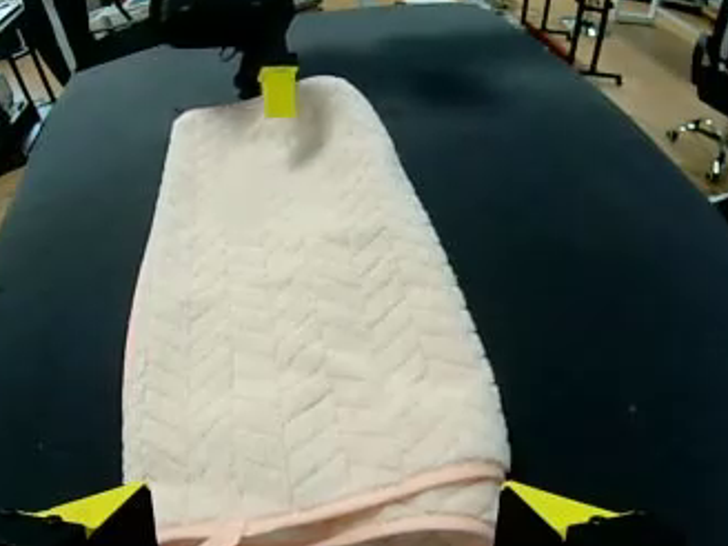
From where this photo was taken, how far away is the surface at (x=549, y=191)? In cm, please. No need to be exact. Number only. 37
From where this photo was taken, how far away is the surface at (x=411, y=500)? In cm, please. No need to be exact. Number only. 18
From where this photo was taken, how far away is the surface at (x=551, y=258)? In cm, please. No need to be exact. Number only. 32
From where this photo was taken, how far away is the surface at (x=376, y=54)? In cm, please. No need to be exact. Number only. 53
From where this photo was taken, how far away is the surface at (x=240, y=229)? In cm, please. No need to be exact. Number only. 29
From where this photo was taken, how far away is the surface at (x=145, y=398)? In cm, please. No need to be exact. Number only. 22
